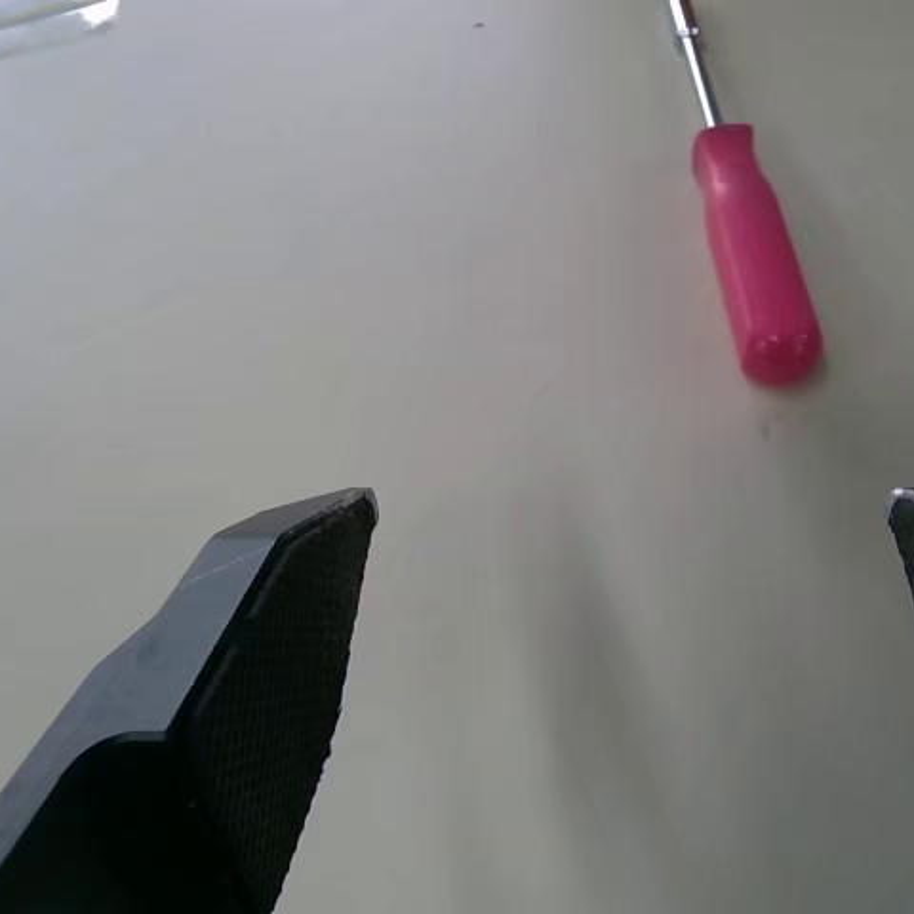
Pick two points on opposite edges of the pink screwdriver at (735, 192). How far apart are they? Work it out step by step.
Physical size: about 1.9 cm
Opposite edges: (703, 201), (771, 183)
Size in pixels = sqrt((771 - 703)^2 + (201 - 183)^2) = 70 px
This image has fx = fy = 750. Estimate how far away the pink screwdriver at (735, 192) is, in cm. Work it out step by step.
Depth = focal length * physical size / size in pixels = 750 * 1.9 / 70 = 20.4 cm
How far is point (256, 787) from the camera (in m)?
0.064
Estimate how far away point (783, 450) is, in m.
0.180
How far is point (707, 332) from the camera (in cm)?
19.8
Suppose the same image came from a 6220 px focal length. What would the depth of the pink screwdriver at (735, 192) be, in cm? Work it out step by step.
Depth = focal length * physical size / size in pixels = 6220 * 1.9 / 70 = 168.8 cm
